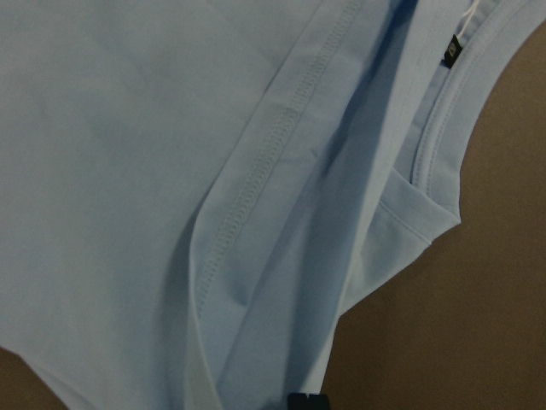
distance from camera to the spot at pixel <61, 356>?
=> It's roughly 171 mm from the lens.
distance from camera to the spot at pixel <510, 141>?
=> It's roughly 208 mm from the lens.
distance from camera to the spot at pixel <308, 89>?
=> It's roughly 199 mm from the lens.
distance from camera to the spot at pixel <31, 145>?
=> It's roughly 187 mm from the lens.
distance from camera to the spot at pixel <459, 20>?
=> It's roughly 216 mm from the lens.
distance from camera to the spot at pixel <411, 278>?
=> It's roughly 191 mm from the lens.
